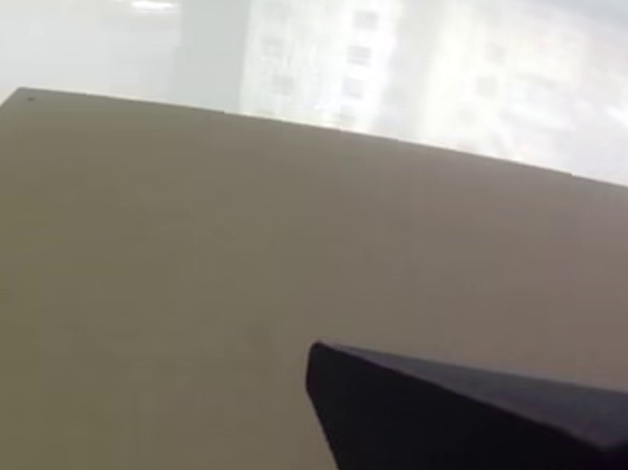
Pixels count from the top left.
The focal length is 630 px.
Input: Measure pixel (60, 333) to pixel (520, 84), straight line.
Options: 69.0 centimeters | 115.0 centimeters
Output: 69.0 centimeters
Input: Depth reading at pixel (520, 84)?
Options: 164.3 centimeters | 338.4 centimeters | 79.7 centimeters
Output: 79.7 centimeters
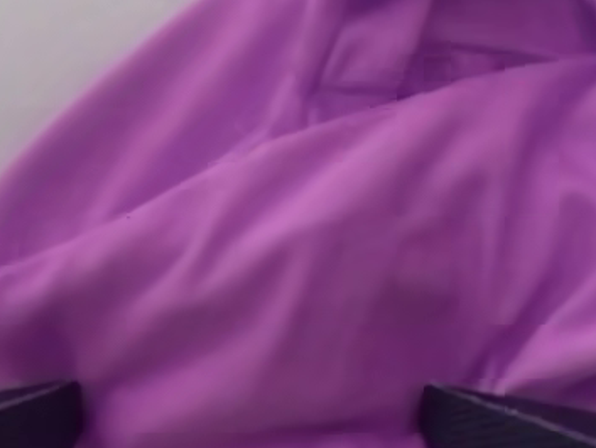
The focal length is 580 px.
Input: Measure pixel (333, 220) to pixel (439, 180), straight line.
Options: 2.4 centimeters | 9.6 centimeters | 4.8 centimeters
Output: 2.4 centimeters
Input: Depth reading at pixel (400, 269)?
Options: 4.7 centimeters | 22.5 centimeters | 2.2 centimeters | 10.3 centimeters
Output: 10.3 centimeters
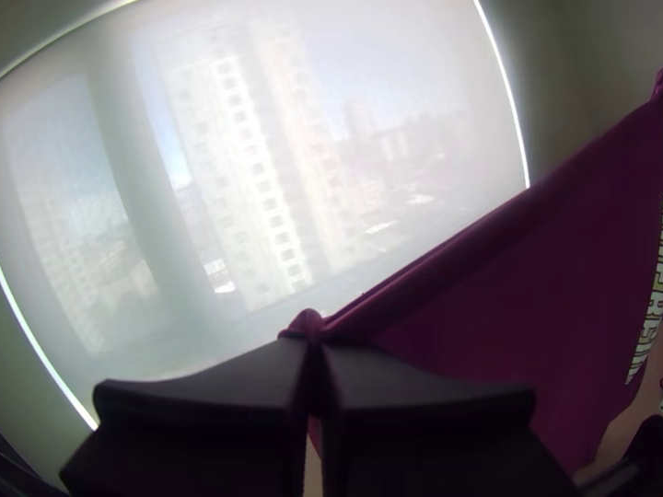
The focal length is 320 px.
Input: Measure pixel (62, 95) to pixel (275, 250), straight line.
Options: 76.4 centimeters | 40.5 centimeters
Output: 76.4 centimeters
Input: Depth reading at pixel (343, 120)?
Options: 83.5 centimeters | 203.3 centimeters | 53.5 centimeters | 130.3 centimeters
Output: 83.5 centimeters
